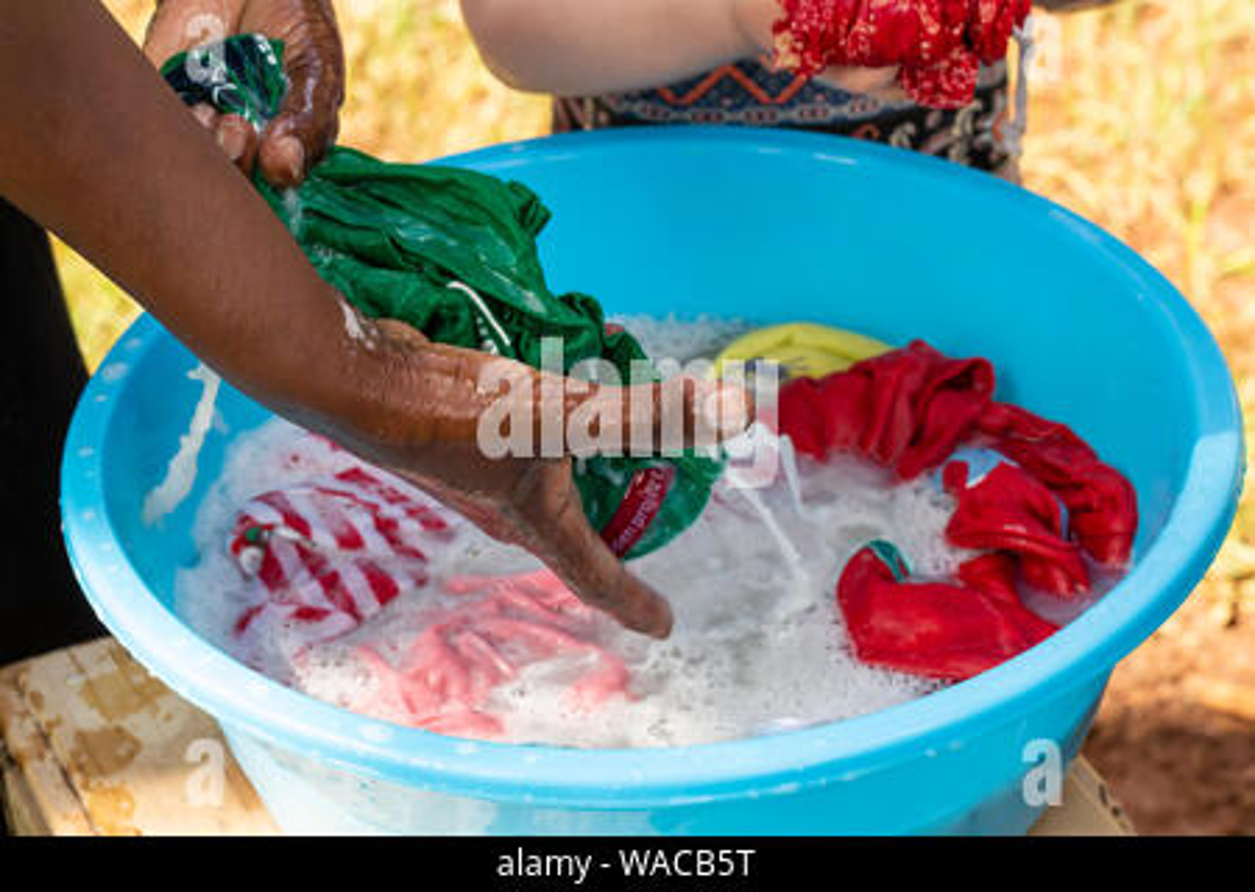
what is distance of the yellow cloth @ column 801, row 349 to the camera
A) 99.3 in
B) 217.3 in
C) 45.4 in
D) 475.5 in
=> C)
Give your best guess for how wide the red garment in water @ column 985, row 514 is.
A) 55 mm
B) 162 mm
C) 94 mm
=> B)
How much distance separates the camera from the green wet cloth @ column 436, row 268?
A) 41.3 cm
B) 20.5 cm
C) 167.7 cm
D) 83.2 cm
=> D)
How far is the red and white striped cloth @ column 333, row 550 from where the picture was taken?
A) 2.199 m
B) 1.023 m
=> B)
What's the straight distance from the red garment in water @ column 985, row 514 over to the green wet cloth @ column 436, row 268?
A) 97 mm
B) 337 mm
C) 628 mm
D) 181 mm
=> B)
